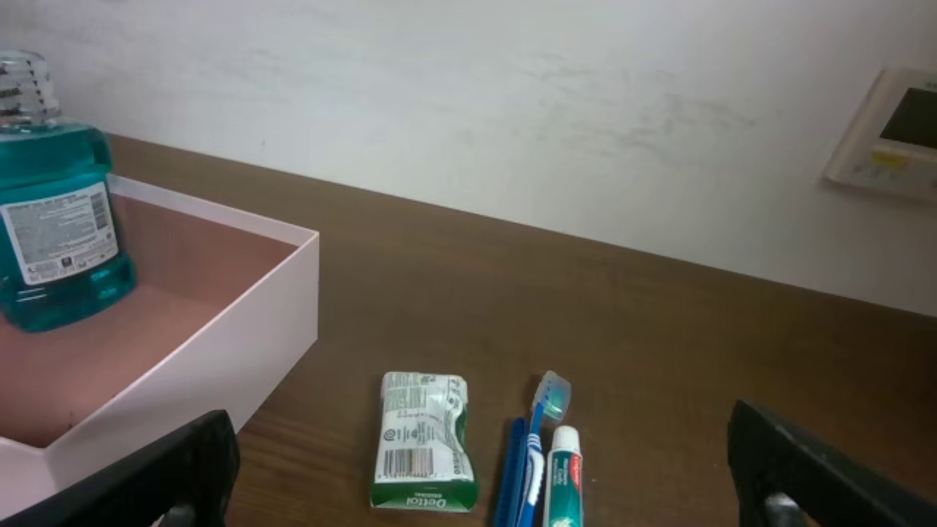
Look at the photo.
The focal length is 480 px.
Input: In this photo, with respect to the bottle at (66,265), does the green soap packet at (425,480) appear left or right?
Output: Right
Input: If we want the gripper closer to the toothbrush at (554,390), do we nudge it right or left?
Output: Right
Input: Answer down or up: on screen, which way is the toothbrush at (554,390) from the bottle at (66,265)?
Output: Down
Input: Regarding the picture, is the green soap packet at (425,480) down or up from the bottle at (66,265)?
Output: Down
